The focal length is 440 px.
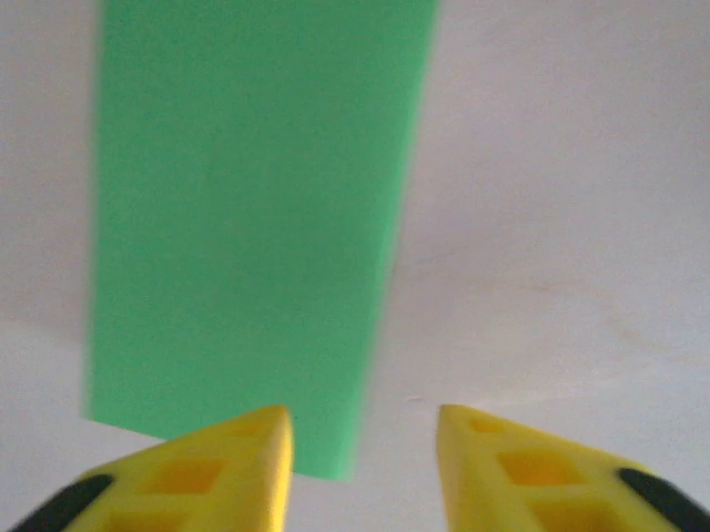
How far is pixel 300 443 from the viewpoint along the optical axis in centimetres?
15.4

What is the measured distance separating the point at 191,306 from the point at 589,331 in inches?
5.01

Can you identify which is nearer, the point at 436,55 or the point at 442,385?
the point at 436,55

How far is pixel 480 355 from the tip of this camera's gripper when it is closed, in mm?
54

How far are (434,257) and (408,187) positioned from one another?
2.2cm

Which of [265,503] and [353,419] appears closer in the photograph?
[265,503]

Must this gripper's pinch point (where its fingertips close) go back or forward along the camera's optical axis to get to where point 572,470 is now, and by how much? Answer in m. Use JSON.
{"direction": "back", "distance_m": 0.029}

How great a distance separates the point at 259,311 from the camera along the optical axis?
0.15 meters

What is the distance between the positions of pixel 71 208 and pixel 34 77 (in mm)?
45

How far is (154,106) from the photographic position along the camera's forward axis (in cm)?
13.8

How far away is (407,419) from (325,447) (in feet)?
0.10

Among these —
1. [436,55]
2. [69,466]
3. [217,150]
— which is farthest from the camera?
[69,466]

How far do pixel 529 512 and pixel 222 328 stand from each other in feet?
0.39

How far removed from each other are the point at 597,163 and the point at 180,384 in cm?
15.4

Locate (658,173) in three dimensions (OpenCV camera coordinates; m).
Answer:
(0.078, -0.024, 0.111)

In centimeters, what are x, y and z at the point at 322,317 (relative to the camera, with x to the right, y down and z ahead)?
(-1.1, 1.7, 14.1)

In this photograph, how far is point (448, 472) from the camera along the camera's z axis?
3.22 inches

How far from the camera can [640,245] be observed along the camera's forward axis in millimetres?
115

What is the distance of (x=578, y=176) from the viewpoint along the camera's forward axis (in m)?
0.12

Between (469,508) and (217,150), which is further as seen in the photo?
(217,150)

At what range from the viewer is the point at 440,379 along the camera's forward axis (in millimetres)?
137

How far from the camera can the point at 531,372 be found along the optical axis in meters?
0.13

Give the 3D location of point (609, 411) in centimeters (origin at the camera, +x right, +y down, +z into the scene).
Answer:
(7.5, 4.3, 12.7)

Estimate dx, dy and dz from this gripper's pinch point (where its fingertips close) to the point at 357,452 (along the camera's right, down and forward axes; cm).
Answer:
(-0.1, 3.0, 5.6)

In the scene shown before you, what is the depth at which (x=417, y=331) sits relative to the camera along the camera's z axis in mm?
135

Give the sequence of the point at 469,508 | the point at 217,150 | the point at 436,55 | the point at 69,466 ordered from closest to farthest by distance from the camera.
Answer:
the point at 469,508 < the point at 436,55 < the point at 217,150 < the point at 69,466

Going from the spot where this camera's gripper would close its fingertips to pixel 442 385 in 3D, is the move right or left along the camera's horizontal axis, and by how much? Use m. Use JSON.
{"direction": "right", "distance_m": 0.026}
